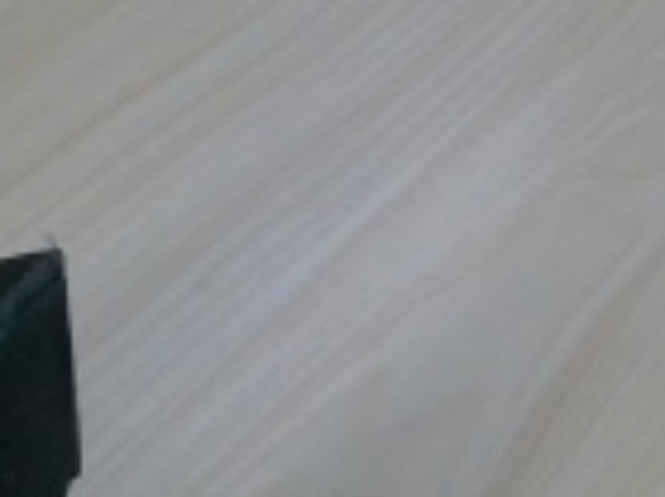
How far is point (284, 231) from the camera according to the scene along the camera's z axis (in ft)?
0.935

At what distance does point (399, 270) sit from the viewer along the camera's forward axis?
280 mm

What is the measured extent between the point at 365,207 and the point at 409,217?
12 millimetres

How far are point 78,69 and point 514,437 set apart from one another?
0.167 m

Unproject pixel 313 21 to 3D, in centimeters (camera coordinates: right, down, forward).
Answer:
(-0.6, -7.1, 32.7)

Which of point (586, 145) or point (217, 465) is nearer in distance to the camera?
point (217, 465)

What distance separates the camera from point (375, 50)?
32.2 cm

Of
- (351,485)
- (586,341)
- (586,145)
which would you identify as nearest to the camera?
(351,485)

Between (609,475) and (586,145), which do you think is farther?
(586,145)

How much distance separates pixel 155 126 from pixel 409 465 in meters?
0.123

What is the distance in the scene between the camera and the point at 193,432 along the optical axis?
9.99 inches

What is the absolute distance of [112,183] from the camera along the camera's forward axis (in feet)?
0.956

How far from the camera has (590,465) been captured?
9.93 inches

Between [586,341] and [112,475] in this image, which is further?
[586,341]

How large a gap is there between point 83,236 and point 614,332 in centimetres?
14.4

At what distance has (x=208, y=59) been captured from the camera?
0.317 metres

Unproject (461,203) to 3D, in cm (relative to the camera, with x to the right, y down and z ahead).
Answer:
(3.7, -1.3, 29.2)

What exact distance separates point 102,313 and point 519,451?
111 millimetres

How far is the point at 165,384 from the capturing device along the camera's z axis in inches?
10.24

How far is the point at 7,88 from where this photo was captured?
1.012ft

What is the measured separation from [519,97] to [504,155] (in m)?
0.023

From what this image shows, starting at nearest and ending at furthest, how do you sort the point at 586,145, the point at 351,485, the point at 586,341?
the point at 351,485
the point at 586,341
the point at 586,145

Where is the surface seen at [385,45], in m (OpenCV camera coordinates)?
(0.017, -0.063, 0.323)
